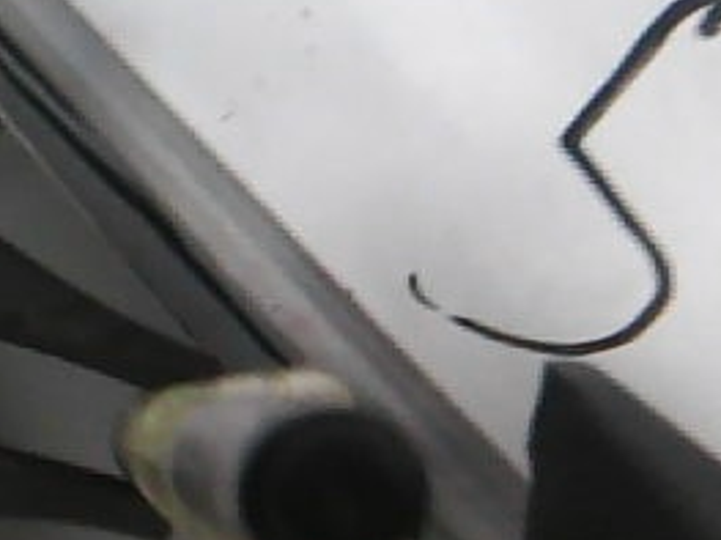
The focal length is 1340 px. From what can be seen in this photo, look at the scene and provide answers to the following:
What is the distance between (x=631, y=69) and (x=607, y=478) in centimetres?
15.5

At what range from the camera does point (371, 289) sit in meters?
0.289

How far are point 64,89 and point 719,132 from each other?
0.162 m

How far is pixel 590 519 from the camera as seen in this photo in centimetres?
10.6

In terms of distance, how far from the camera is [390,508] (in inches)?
4.07

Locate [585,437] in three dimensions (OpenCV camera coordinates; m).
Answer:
(0.016, 0.012, 0.104)

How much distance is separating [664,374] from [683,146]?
42mm

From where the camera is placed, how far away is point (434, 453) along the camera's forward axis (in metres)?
0.284

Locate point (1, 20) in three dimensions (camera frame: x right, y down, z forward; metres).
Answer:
(-0.093, -0.064, 0.337)

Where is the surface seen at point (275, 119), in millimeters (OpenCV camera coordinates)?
(-18, -33, 294)

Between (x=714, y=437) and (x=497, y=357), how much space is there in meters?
0.043

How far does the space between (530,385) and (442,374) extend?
2.0 cm

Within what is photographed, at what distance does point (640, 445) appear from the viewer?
3.98 inches

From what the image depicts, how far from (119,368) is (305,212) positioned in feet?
0.373

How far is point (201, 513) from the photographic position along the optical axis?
4.61 inches

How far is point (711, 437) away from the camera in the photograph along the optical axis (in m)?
0.252

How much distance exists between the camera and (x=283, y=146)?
29.5 centimetres

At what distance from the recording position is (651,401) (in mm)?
257
